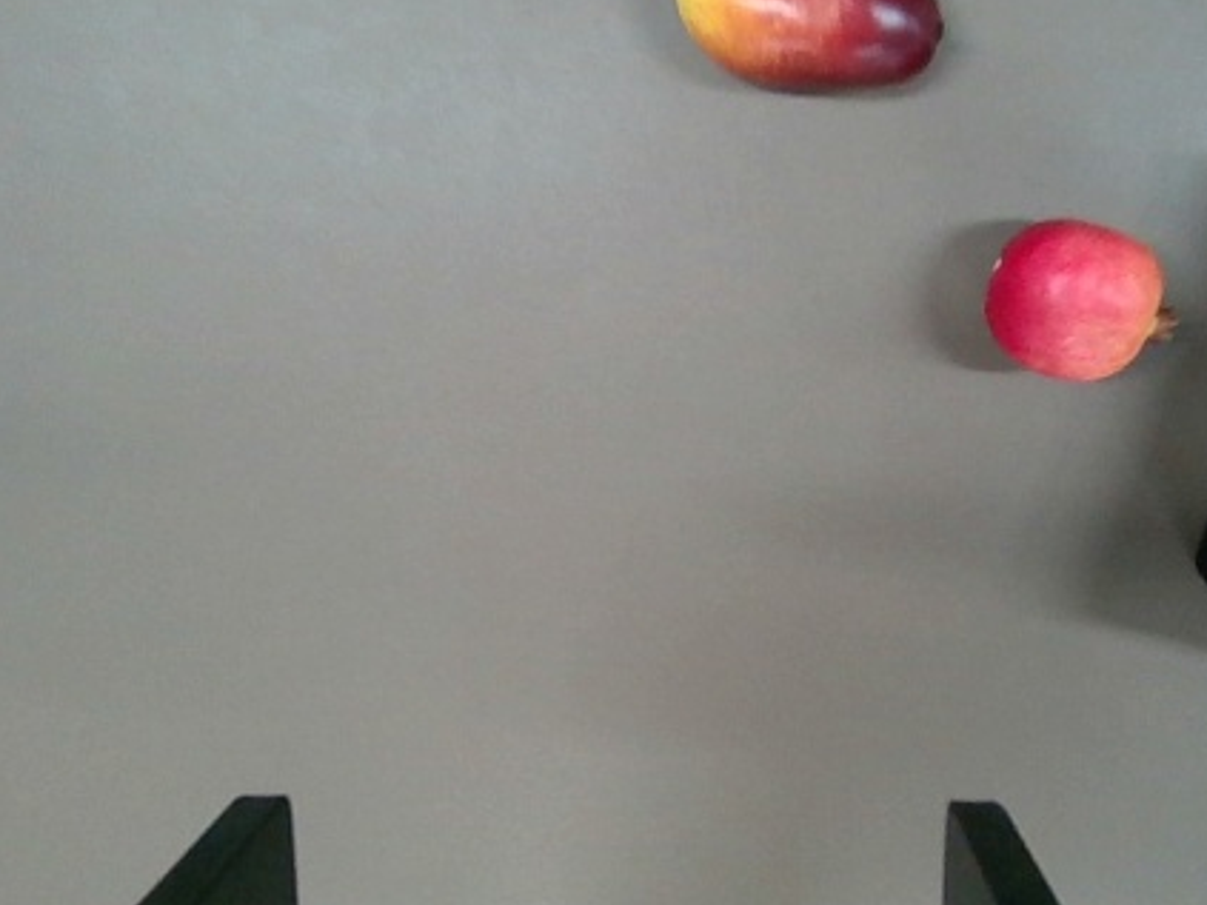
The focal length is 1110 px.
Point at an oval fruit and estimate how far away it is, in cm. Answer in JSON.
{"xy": [808, 12], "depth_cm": 48.2}
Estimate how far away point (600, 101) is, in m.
0.546
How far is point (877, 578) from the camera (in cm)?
60.0
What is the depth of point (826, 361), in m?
0.572
